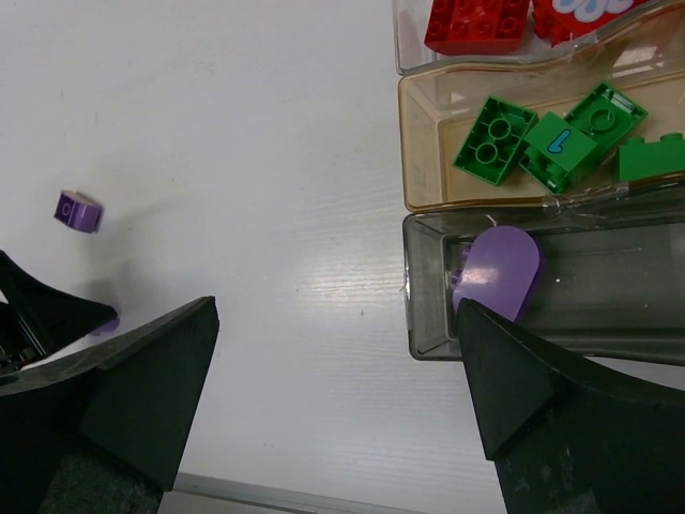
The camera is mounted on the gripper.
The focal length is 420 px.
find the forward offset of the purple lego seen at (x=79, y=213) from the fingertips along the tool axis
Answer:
24.3cm forward.
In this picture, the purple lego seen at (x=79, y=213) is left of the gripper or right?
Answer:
Confirmed: left.
